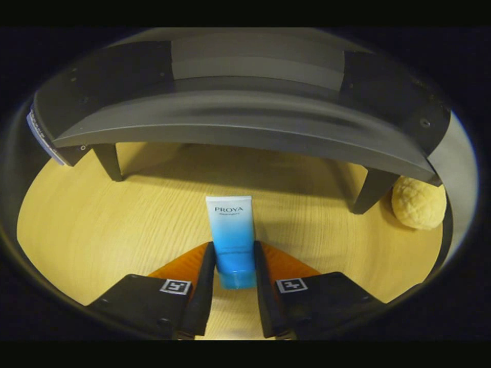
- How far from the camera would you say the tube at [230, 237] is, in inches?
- The camera is 5.0 in from the tube at [230, 237].
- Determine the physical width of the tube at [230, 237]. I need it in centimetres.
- Something like 3.4 cm.
